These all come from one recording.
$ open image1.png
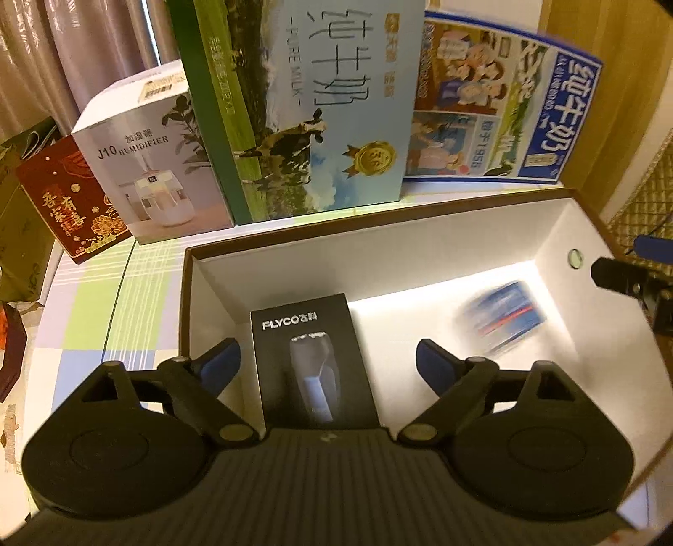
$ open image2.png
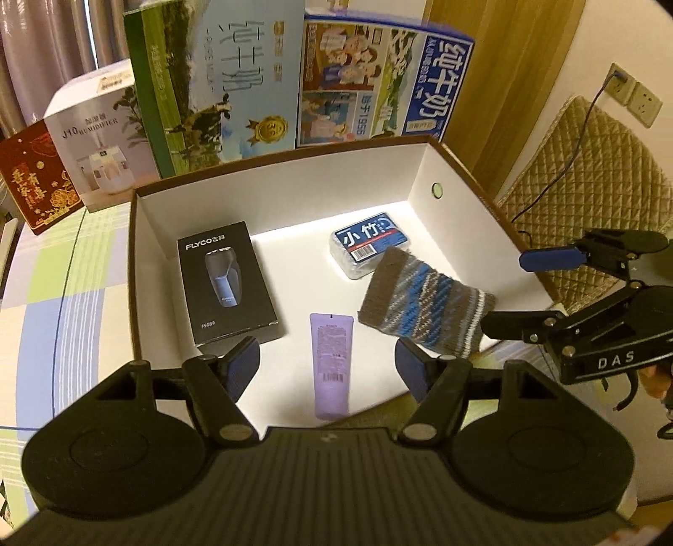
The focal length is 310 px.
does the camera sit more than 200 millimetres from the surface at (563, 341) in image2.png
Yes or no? no
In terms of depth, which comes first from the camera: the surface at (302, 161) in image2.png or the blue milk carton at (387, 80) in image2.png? the surface at (302, 161) in image2.png
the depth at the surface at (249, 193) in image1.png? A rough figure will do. roughly 304 millimetres
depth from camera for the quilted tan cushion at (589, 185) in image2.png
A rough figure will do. roughly 566 millimetres
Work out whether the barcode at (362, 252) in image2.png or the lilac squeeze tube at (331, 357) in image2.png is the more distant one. the barcode
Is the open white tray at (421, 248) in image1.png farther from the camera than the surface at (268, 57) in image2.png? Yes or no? no
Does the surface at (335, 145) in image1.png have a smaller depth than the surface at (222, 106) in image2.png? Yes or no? yes
